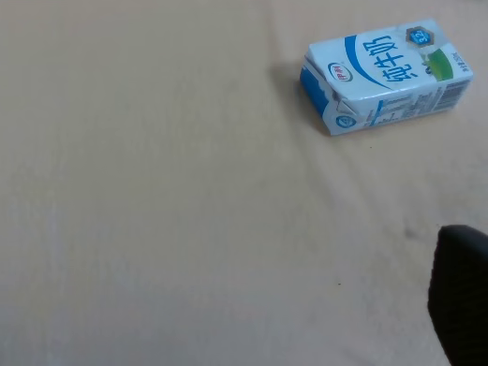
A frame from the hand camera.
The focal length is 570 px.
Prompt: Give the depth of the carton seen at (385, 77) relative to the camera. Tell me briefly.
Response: Depth: 421 millimetres.

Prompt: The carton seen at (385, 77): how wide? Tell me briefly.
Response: Around 71 millimetres, I'd say.

